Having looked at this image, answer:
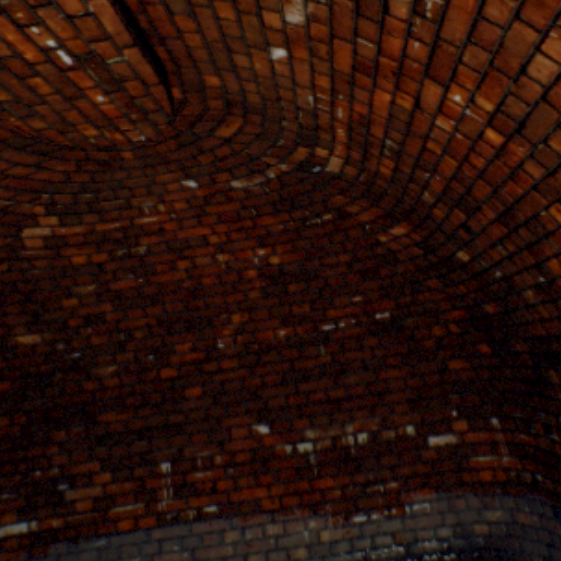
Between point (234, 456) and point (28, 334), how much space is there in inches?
74.3

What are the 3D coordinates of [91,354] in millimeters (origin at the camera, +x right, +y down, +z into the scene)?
(-1510, 554, 4938)

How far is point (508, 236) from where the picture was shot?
281cm

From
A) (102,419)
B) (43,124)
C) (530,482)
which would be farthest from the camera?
(102,419)

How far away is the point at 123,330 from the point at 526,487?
10.5 ft

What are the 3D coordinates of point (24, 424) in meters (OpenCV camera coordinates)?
(-2.06, 1.12, 5.08)

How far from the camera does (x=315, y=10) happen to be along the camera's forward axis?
6.35ft

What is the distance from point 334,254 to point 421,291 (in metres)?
0.72

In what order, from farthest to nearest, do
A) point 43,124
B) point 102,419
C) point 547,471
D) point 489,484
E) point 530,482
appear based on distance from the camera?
point 102,419 → point 489,484 → point 530,482 → point 547,471 → point 43,124

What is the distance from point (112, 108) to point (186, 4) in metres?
0.82

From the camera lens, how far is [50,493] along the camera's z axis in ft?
16.8

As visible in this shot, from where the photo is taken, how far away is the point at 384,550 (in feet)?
16.0

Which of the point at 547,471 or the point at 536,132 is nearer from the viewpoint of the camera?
the point at 536,132

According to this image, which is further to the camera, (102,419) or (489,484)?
(102,419)

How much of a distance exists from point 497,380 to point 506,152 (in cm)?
270

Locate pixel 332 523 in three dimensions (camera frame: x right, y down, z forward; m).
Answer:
(0.41, 1.82, 4.93)

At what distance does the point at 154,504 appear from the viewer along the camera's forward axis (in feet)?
16.6

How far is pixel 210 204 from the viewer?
13.6 feet

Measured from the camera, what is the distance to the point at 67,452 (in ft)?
16.8

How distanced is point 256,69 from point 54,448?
3.83m

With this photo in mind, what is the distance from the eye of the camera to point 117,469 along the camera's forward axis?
5.08 metres

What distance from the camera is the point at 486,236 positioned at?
3.06m

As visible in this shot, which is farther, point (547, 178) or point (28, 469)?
point (28, 469)
